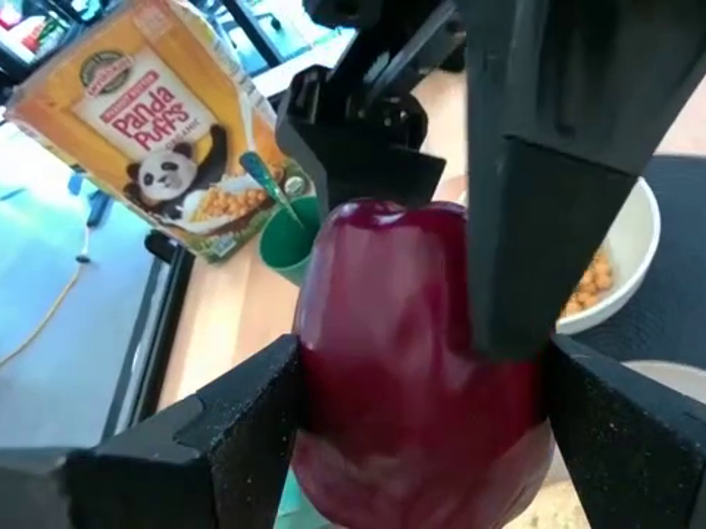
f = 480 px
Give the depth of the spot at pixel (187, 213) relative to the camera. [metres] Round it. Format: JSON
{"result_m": 0.56}

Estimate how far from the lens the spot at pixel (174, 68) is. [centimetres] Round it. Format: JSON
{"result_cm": 46}

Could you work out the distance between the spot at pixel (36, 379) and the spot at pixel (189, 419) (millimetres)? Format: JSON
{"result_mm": 2694}

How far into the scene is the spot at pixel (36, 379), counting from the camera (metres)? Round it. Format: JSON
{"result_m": 2.27}

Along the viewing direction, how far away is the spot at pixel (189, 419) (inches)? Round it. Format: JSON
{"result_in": 3}

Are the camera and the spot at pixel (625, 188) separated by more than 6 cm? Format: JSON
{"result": true}

